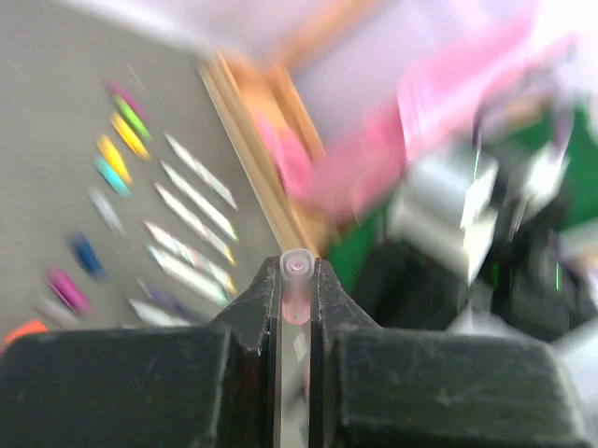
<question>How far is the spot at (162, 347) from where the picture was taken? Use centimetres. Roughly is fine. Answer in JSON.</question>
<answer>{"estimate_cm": 3}</answer>
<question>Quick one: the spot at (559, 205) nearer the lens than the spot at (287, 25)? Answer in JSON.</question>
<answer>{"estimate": true}</answer>
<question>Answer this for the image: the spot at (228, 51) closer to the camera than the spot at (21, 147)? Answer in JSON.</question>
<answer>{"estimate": false}</answer>
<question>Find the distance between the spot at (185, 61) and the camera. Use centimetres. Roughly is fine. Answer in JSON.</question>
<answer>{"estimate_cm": 62}</answer>
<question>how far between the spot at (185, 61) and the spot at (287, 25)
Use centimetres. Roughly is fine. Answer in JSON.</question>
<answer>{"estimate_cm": 25}</answer>
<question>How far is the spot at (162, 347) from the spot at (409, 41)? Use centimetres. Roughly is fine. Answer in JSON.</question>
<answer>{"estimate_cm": 85}</answer>
